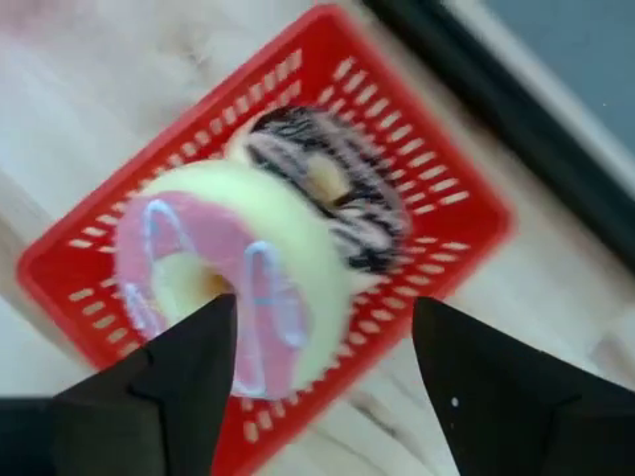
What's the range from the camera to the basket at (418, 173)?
17.7 centimetres.
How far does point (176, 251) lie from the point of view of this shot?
12.8 centimetres.
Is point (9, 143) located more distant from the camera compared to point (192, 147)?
Yes.
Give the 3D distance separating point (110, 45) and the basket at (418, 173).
16.0 centimetres.
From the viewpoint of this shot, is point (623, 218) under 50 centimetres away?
Yes.
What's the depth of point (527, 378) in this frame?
6.7 centimetres.
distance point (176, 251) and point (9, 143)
13.5 centimetres.
